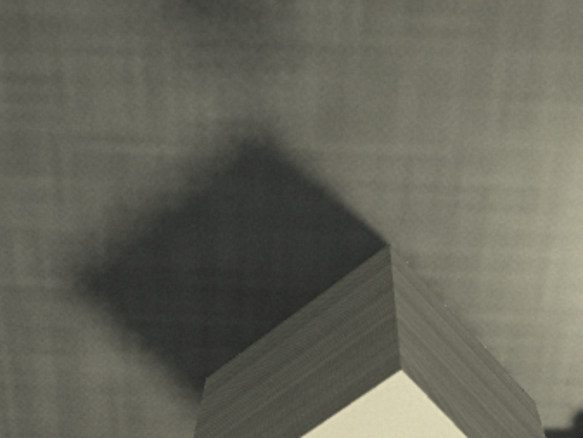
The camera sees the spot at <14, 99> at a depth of 22.1 cm.
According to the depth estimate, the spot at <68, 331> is 24.7 cm from the camera.
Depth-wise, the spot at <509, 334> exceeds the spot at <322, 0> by 3.3 cm.
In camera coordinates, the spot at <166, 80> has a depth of 21.7 cm.
